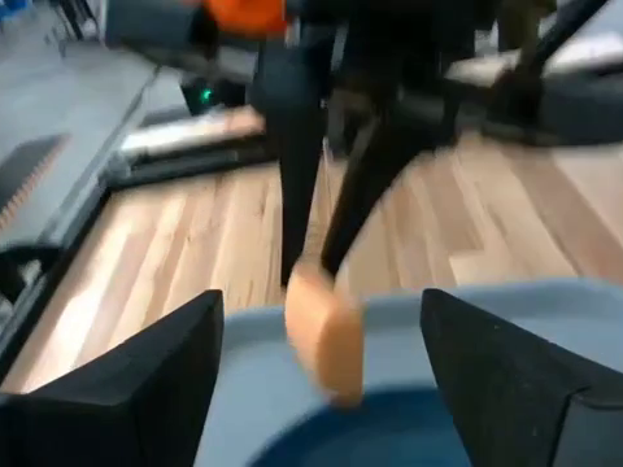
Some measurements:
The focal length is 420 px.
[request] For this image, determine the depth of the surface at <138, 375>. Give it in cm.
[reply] 6.1 centimeters
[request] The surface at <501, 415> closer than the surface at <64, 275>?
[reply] Yes
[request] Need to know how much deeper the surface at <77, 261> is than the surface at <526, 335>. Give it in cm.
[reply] 39.7 centimeters
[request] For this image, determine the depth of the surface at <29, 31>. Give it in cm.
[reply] 526.4 centimeters
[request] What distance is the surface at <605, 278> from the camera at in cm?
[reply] 32.6 centimeters
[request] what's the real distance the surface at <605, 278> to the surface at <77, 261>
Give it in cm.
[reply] 52.0 centimeters
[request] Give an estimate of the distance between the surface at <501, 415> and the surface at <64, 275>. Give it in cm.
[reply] 50.0 centimeters
